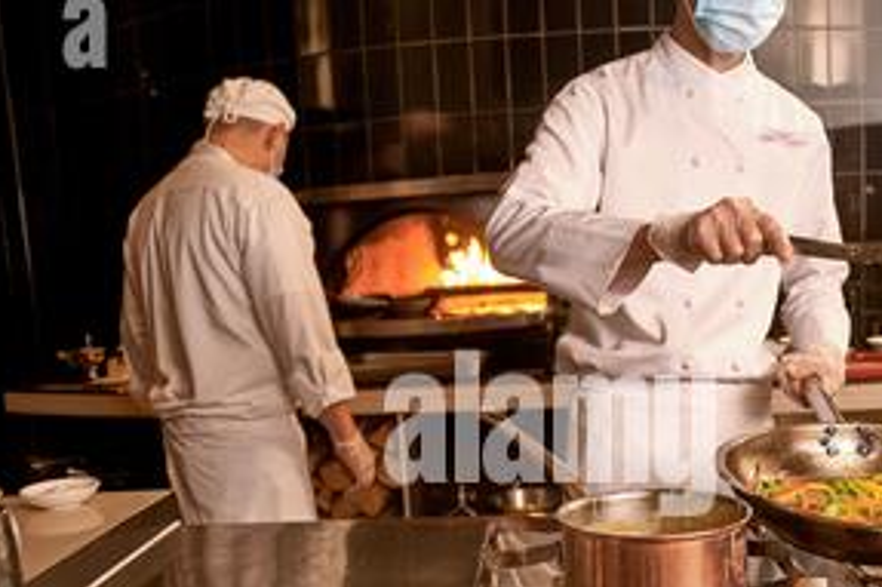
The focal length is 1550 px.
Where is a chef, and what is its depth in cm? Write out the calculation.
Position in the image: (235, 321)
Opposite edges: (213, 90), (253, 520)
Apparent size = √((253 − 213)² + (520 − 90)²) = 432 px
True size ≈ 98.1 cm
Depth = focal length × true size / apparent size = 1550 × 98.1 / 432 = 352.0 cm
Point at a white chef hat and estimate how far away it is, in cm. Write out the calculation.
Position in the image: (250, 102)
Opposite edges: (210, 99), (293, 109)
Apparent size = √((293 − 210)² + (109 − 99)²) = 84 px
True size ≈ 18.9 cm
Depth = focal length × true size / apparent size = 1550 × 18.9 / 84 = 348.7 cm
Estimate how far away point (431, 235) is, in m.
4.629
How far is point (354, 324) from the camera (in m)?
4.403
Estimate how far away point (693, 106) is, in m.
2.890
